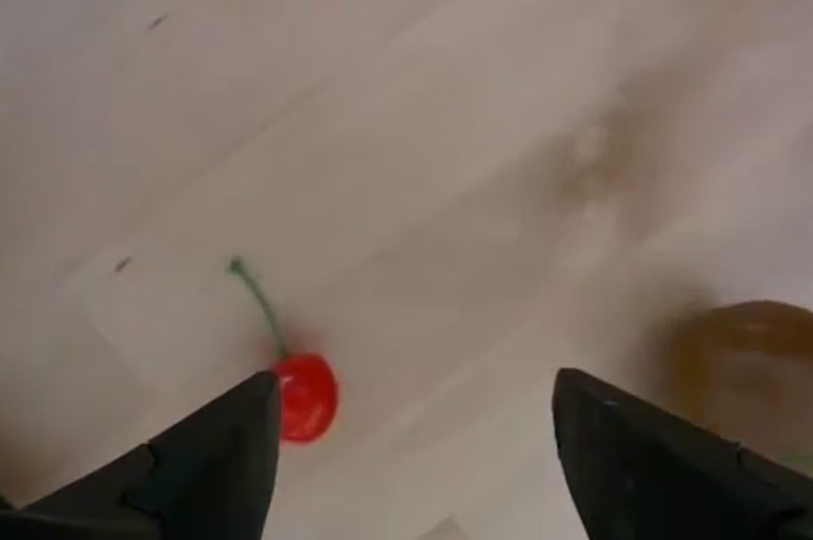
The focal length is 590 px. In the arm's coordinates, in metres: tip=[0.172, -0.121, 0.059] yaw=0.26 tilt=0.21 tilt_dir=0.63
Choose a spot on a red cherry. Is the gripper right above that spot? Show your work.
Red cherry: at (309, 386)
Where the gripper would land: (339, 296)
Gap right in the image ≈ -0.011 m
Gap up in the image ≈ -0.024 m
Image right, in the arm's axes = (cos(yaw), sin(yaw)) = (cos(0.26), sin(0.26)) = (0.966, 0.257)
Image up, in the arm's axes = (-sin(yaw), cos(yaw)) = (-0.257, 0.966)
Move = gap right · image right + gap up · image up = -0.011 · (0.966, 0.257) + (-0.024) · (-0.257, 0.966) = (-0.004, -0.026) m
Goal = tip + move = (0.172, -0.121) + (-0.004, -0.026) = (0.168, -0.147) m
Distance to move = √((-0.004)² + (-0.026)²) = 0.026 m
Lined up (within 0.02 m)? 0.026 ≥ 0.02, so no
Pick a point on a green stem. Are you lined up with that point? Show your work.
Green stem: at (236, 269)
Where the gripper would land: (339, 296)
Gap right in the image ≈ -0.029 m
Gap up in the image ≈ 0.010 m
Image right, in the arm's axes = (cos(yaw), sin(yaw)) = (cos(0.26), sin(0.26)) = (0.966, 0.257)
Image up, in the arm's axes = (-sin(yaw), cos(yaw)) = (-0.257, 0.966)
Move = gap right · image right + gap up · image up = -0.029 · (0.966, 0.257) + 0.010 · (-0.257, 0.966) = (-0.031, 0.002) m
Goal = tip + move = (0.172, -0.121) + (-0.031, 0.002) = (0.141, -0.119) m
Distance to move = √((-0.031)² + 0.002²) = 0.031 m
Lined up (within 0.02 m)? 0.031 ≥ 0.02, so no
